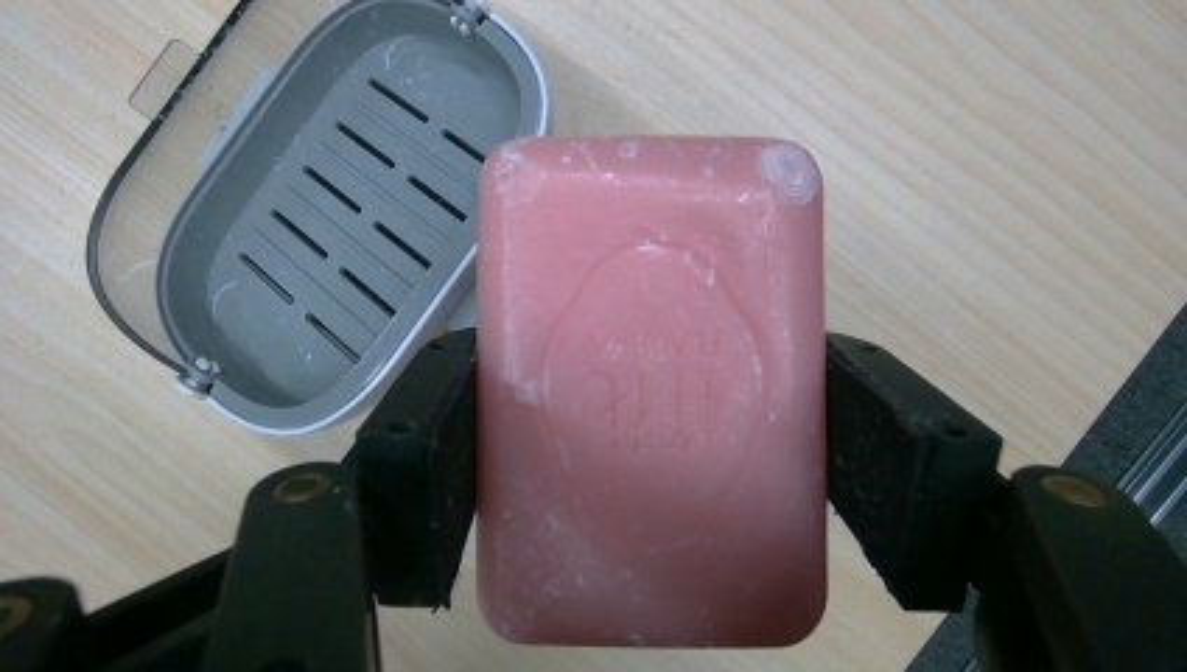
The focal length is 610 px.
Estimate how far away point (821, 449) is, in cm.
8.7
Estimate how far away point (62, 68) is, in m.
0.207
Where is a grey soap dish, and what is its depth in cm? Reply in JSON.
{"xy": [281, 242], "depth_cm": 18.1}
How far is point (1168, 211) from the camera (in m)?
0.217
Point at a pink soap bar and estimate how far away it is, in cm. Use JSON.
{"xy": [653, 247], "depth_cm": 8.3}
